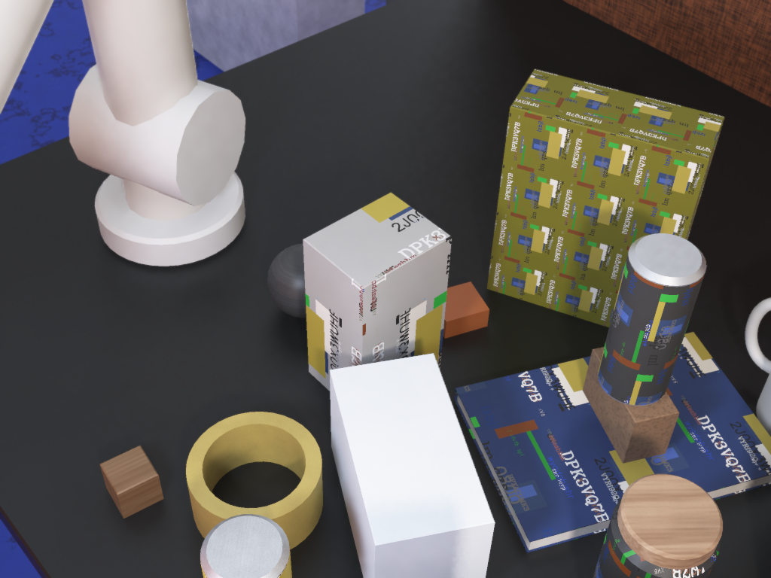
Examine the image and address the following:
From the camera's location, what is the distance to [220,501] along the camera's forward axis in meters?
0.732

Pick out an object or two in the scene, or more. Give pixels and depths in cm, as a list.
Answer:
- jar [661, 531]: 62.4 cm
- can [650, 317]: 70.9 cm

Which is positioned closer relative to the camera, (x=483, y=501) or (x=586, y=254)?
(x=483, y=501)

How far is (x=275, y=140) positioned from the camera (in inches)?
44.33

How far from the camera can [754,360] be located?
870mm

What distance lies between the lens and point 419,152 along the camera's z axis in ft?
3.662

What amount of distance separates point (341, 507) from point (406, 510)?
0.124m

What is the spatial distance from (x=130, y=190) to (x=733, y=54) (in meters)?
0.714

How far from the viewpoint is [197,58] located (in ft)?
9.405

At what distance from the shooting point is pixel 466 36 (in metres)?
1.294

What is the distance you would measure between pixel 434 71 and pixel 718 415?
0.578 m

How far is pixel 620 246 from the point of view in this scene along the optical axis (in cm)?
86.6

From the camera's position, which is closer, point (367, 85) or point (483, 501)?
point (483, 501)

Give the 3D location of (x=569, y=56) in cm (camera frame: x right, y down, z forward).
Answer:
(22.8, -28.8, 126.6)

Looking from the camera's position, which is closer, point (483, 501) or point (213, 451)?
point (483, 501)

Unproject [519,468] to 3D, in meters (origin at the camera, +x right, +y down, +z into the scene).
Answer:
(0.105, 0.140, 0.798)

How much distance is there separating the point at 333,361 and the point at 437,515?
0.660 feet

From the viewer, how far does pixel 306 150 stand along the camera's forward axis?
43.84 inches
